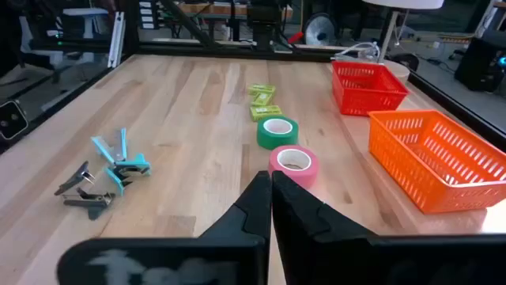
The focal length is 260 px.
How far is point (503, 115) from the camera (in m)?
2.518
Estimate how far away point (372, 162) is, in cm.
36.2
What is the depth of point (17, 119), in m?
0.356
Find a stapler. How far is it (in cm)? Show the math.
Position in the image: (80, 183)
Opposite edges: (70, 177), (102, 211)
Size in pixels = √((102 - 70)² + (211 - 177)²) = 47 px
Actual size ≈ 5.1 cm
Depth = focal length · actual size / size in pixels = 260 · 5.1 / 47 = 28.2 cm
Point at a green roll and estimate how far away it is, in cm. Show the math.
Position in the image: (278, 127)
Opposite edges: (257, 132), (297, 132)
Size in pixels = 297 - 257 = 40 px
Actual size ≈ 5.9 cm
Depth = focal length · actual size / size in pixels = 260 · 5.9 / 40 = 38.4 cm
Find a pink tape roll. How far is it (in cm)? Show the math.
Position in the image: (292, 159)
Opposite edges: (270, 154), (317, 173)
Size in pixels = √((317 - 270)² + (173 - 154)²) = 51 px
Actual size ≈ 6.2 cm
Depth = focal length · actual size / size in pixels = 260 · 6.2 / 51 = 31.6 cm
